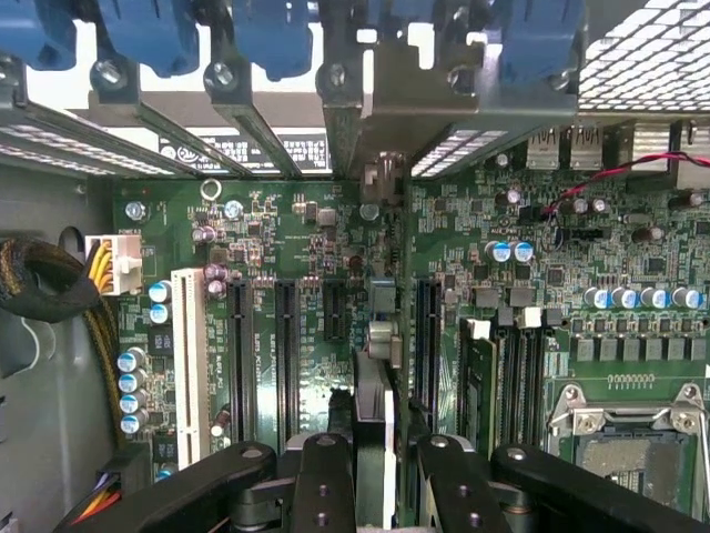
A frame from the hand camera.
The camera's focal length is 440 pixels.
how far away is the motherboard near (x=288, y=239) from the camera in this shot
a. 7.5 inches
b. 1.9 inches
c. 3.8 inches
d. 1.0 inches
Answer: a. 7.5 inches
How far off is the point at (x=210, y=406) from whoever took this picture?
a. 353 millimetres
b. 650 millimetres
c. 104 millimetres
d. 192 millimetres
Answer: d. 192 millimetres
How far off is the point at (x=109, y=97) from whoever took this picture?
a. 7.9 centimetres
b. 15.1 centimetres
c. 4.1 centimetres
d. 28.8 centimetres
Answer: a. 7.9 centimetres
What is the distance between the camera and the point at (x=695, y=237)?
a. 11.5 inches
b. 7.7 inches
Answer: b. 7.7 inches
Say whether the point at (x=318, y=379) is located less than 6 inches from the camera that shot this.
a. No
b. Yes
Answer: a. No
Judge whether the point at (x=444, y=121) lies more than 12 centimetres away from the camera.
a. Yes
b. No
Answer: b. No
